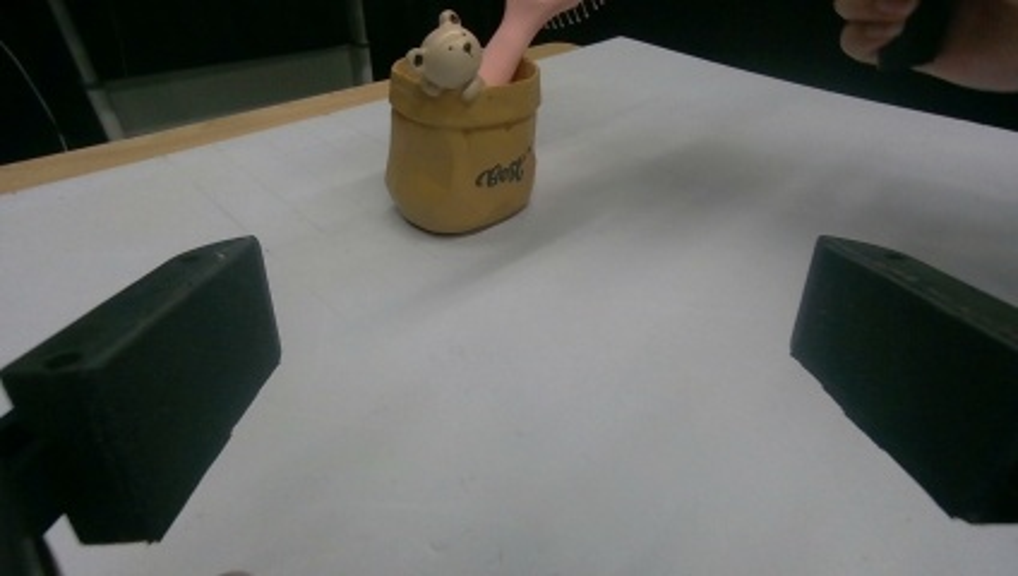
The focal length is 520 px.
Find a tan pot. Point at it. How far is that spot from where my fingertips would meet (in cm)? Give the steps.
Where the fingertips would meet: at (532, 266), depth: about 10.8 cm
Tan pot: at (462, 169), depth: about 25.9 cm
Forward = object depth - fingertip depth = 25.9 - 10.8 = 15.1 cm
Right of the fingertips: about -2.8 cm
Down from the fingertips: about -5.5 cm
Distance = sqrt(forward^2 + right^2 + down^2) = sqrt(15.1^2 + (-2.8)^2 + (-5.5)^2) = 16.3 cm
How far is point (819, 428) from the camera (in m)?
0.193
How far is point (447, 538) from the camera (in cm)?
15.5
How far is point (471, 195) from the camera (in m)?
0.269
